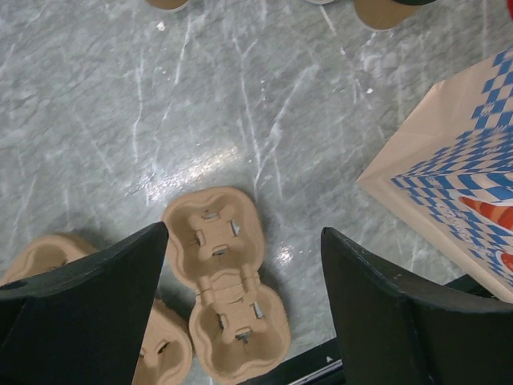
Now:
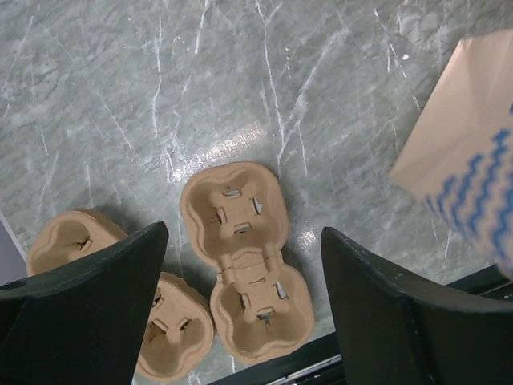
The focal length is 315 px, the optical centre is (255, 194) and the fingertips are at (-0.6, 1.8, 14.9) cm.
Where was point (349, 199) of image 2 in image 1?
[321, 221]
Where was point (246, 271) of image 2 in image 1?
[224, 292]
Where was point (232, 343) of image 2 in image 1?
[211, 364]
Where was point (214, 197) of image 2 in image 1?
[193, 220]
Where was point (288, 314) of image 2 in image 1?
[266, 333]
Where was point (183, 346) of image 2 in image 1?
[161, 369]
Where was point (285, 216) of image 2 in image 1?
[262, 237]
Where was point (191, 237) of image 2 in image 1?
[171, 260]
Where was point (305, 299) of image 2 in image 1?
[282, 318]
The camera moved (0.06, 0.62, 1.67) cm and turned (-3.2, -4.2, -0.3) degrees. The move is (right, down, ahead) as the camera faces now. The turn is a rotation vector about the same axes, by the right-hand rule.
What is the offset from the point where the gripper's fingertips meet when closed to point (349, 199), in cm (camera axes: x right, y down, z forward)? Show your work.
Match in image 1: (321, 221)
Lens distortion: small
With the camera's turn undone = (321, 221) rotated by (3.2, 4.2, 0.3) degrees = (345, 204)
Shift in y = 204 − 199 = 5 px, too small to triangulate
Depth ≈ 35.9 cm
Right of the camera = (x − centre x) × depth ÷ focal length = (349 − 255) × 35.9 ÷ 315 = 10.7 cm
Down from the camera = (y − centre y) × depth ÷ focal length = (199 − 194) × 35.9 ÷ 315 = 0.6 cm
Offset = (right, down, depth) − fingertips = (10.7, 0.6, 35.9) − (-0.6, 1.8, 14.9) = (11.3, -1.2, 21.0) cm
Would closing now pinch that exact spot? no
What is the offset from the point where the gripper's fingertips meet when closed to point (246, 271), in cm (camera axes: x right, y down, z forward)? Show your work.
Match in image 1: (224, 292)
Lens distortion: small
With the camera's turn undone = (224, 292) rotated by (3.2, 4.2, 0.3) degrees = (247, 273)
Shift in y = 273 − 271 = 2 px, too small to triangulate
Depth ≈ 32.7 cm
Right of the camera = (x − centre x) × depth ÷ focal length = (246 − 255) × 32.7 ÷ 315 = -0.9 cm
Down from the camera = (y − centre y) × depth ÷ focal length = (271 − 194) × 32.7 ÷ 315 = 8.0 cm
Offset = (right, down, depth) − fingertips = (-0.9, 8.0, 32.7) − (-0.6, 1.8, 14.9) = (-0.3, 6.2, 17.8) cm
Would closing now pinch that exact spot? no
